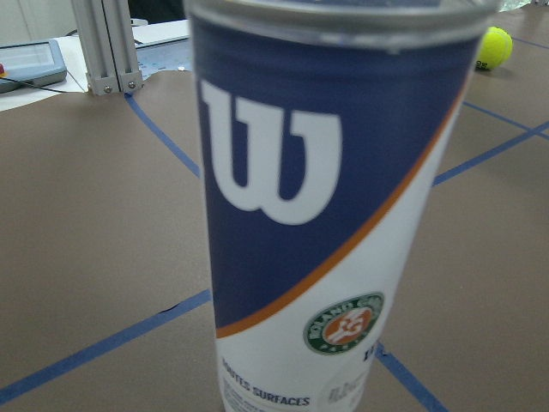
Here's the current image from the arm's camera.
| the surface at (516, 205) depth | 38.0 cm. |
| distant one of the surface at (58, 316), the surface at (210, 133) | The surface at (58, 316). |
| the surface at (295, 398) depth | 15.5 cm. |
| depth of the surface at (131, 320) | 26.6 cm. |
